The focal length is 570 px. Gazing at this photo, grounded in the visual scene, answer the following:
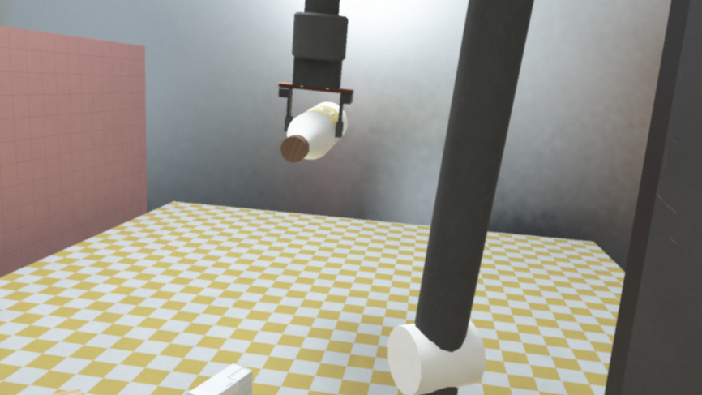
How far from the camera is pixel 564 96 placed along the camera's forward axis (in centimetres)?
254.2

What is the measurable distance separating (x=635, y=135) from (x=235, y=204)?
6.218 feet

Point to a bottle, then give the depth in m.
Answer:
(312, 133), 0.686 m

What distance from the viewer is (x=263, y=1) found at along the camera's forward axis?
261.3cm

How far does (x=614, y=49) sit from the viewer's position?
248.1cm

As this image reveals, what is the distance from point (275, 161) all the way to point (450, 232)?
2.373m

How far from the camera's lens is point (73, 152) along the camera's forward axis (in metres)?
1.284

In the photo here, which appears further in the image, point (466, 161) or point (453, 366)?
point (453, 366)

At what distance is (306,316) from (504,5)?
24.82 inches

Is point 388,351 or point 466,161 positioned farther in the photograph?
point 388,351

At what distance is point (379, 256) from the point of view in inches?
48.40

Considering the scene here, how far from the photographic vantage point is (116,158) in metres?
1.464

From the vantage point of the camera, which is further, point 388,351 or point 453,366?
point 388,351

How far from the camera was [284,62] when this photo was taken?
8.712 feet

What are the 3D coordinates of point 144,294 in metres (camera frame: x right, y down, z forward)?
(-0.343, 0.162, 0.939)

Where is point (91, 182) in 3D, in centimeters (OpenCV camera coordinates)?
(-62.7, -3.7, 136.3)

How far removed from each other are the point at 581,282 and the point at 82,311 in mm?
920

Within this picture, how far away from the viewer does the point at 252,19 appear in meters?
2.635
